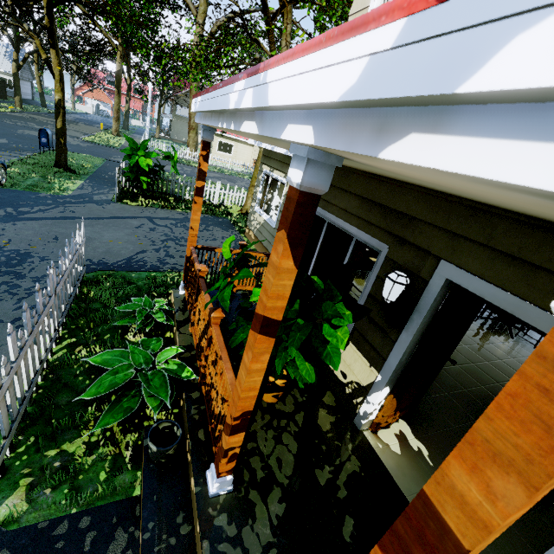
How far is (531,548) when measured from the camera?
8.73 feet

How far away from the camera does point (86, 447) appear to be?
9.36ft

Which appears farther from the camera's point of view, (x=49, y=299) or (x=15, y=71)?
(x=15, y=71)

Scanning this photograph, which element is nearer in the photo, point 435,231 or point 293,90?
point 293,90

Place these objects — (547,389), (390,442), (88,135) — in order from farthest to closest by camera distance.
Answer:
1. (88,135)
2. (390,442)
3. (547,389)

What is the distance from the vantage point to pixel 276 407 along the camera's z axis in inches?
132

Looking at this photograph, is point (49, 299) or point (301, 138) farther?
point (49, 299)

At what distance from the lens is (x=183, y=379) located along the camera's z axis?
3.36m

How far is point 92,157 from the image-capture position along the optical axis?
17.1 metres

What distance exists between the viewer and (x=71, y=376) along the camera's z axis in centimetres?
354

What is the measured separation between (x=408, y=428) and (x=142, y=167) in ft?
36.9

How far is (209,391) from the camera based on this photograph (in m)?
3.01

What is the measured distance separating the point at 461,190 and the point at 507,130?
88 cm

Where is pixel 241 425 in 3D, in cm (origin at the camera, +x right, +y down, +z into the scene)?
(-26, 112, 209)

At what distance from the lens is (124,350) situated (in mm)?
3412

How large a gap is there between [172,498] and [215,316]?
1627 millimetres

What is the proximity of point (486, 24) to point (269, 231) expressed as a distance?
804 cm

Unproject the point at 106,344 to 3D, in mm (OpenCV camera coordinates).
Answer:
(-2548, 1000, 4129)

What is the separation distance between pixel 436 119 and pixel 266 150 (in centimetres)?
937

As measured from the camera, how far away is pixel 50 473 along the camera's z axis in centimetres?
260

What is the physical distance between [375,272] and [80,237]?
198 inches

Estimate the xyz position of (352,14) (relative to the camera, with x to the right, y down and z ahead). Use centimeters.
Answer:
(110, -381, 402)

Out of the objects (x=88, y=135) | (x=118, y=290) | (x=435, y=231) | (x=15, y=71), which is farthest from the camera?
(x=15, y=71)
